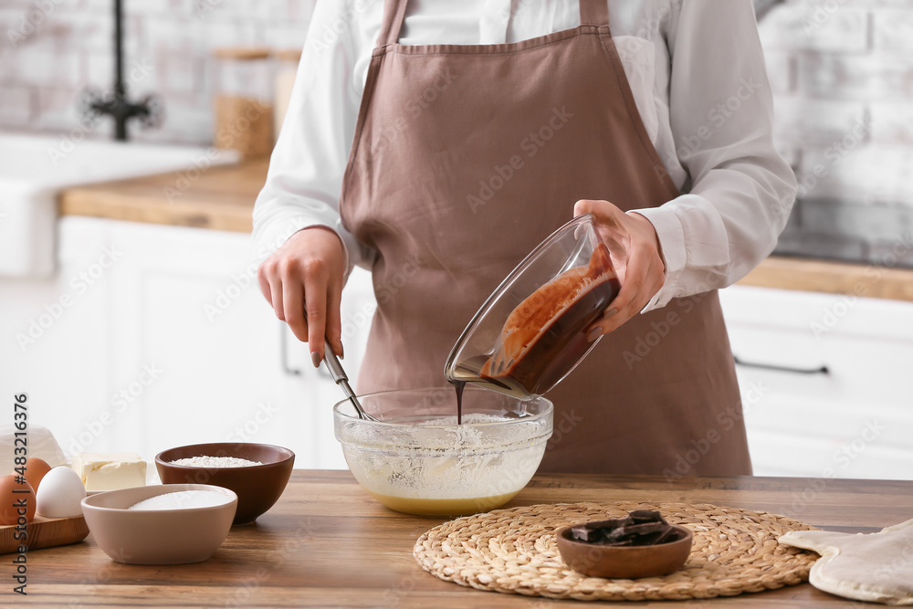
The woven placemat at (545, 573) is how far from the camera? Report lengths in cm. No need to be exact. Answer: About 139 centimeters.
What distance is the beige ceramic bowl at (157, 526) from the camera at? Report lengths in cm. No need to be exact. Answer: Approximately 141 centimeters.
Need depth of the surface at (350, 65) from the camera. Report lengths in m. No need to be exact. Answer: 1.96 meters.
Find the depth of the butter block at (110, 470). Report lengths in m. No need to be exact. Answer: It's 1.64 meters away.
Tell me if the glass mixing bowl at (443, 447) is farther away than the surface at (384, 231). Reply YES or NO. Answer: NO.
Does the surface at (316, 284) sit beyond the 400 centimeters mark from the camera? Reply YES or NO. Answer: NO.
